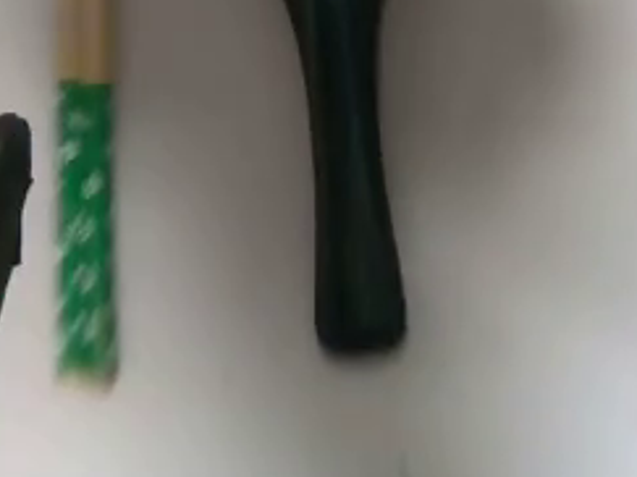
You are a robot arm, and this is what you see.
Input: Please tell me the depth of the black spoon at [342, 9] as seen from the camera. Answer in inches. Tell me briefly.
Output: 7.5 in, roughly.
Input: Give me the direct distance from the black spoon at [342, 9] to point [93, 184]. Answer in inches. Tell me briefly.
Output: Straight line: 2.9 in.
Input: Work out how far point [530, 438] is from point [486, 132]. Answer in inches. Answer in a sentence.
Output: It's about 3.0 in.
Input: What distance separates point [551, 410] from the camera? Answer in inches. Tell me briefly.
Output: Depth: 8.4 in.
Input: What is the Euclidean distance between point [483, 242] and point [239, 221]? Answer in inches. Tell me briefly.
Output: Estimated: 2.4 in.
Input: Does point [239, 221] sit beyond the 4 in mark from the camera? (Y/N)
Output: Y
